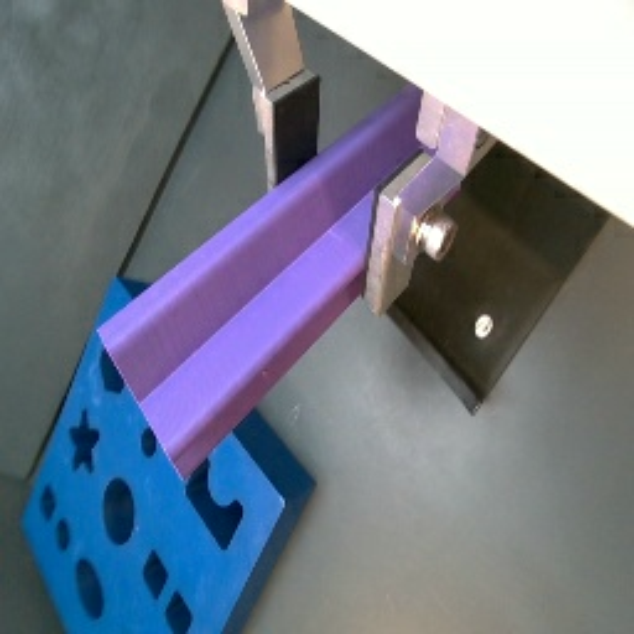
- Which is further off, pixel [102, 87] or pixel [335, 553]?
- Probably pixel [102, 87].
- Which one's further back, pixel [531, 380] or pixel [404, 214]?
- Pixel [531, 380], I'd say.
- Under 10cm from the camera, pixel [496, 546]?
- No
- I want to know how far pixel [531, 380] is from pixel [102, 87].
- About 40.1cm apart.
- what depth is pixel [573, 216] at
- Approximately 21.4cm.
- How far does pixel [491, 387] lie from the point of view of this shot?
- Approximately 24.9cm.
